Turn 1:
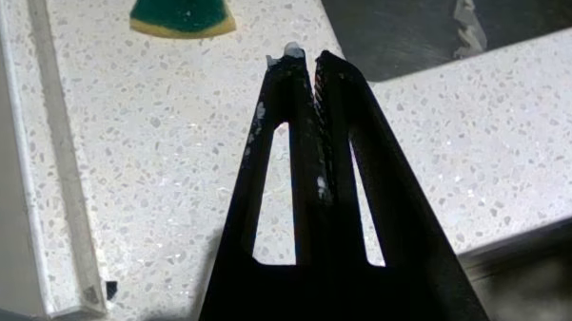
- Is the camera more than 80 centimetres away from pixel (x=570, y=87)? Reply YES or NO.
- NO
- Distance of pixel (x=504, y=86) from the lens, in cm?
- 33.1 centimetres
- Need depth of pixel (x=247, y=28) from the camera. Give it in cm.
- 32.7 centimetres
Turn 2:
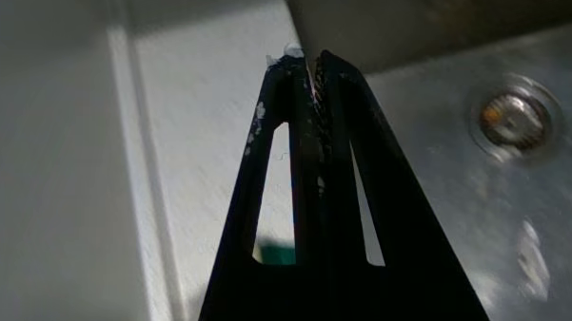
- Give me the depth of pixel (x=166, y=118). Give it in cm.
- 54.9 centimetres
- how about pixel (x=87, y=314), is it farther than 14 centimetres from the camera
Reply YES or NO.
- YES
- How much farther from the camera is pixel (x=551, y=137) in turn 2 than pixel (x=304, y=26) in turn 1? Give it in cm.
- 42.8 centimetres
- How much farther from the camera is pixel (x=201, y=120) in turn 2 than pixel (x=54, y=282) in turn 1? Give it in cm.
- 29.7 centimetres
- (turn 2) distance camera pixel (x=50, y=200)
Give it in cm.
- 33.4 centimetres
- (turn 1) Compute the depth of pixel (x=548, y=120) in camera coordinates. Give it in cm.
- 32.8 centimetres
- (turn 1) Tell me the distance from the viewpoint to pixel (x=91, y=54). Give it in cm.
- 31.1 centimetres
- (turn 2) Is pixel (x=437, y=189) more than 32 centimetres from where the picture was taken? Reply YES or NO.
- YES
